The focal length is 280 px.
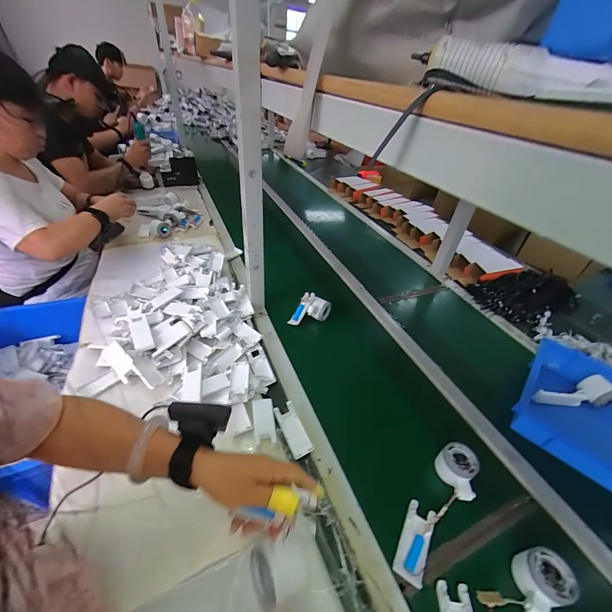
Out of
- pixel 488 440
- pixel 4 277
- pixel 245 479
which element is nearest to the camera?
pixel 245 479

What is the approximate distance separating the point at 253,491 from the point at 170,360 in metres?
0.420

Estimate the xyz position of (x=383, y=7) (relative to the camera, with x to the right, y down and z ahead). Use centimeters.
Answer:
(8.2, -31.8, 30.3)

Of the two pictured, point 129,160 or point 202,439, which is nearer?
point 202,439

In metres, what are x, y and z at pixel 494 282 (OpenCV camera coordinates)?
(0.654, -0.081, 0.987)

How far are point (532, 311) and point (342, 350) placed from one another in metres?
0.643

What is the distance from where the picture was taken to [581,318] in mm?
944

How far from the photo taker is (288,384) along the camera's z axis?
0.651m

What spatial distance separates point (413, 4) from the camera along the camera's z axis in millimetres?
292

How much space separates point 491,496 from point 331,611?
12.83 inches

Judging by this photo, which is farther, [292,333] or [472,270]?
[472,270]

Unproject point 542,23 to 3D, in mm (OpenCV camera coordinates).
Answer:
(234, -280, 282)

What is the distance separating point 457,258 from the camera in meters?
1.075

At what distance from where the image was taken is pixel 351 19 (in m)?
0.338

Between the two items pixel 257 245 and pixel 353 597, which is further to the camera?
pixel 257 245

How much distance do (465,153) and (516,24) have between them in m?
0.229

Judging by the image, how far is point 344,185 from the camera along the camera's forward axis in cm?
158.5

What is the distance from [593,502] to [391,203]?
1308mm

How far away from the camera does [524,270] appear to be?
1057 mm

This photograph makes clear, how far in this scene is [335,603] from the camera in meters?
0.382

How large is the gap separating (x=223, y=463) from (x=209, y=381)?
304 millimetres

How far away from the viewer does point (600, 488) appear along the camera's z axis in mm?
524

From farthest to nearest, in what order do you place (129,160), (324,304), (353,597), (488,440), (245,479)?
(129,160) → (324,304) → (488,440) → (353,597) → (245,479)
